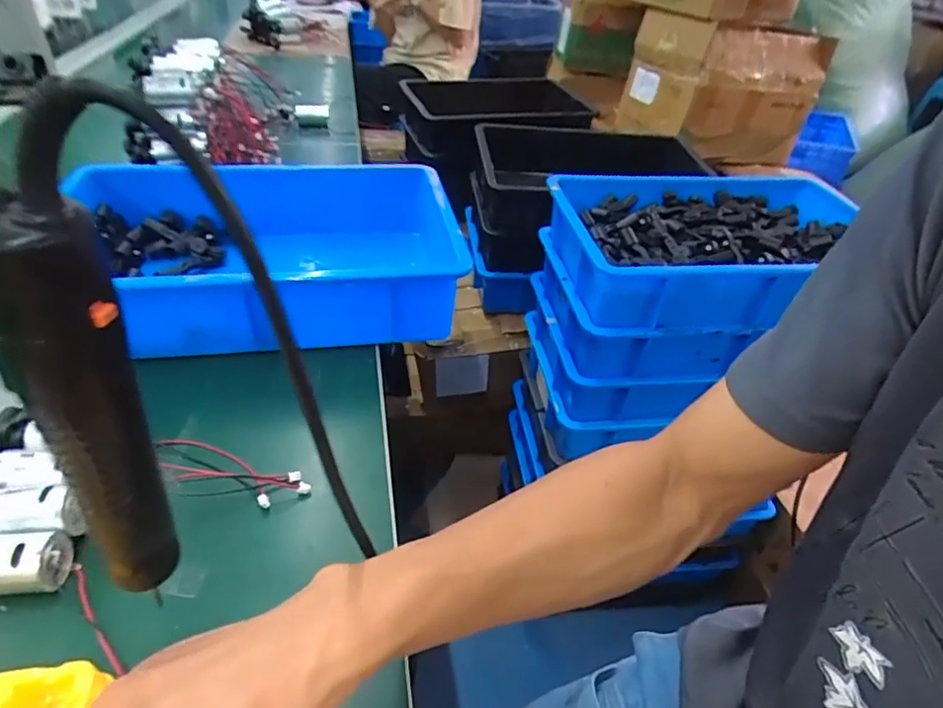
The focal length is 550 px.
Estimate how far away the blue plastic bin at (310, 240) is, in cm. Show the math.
Edge pixels: (65, 195), (446, 195)
Physical span ~ 41.3 cm
Apparent span = 446 - 65 = 381 px
Depth = focal length * physical span / apparent span = 550 * 41.3 / 381 = 59.6 cm
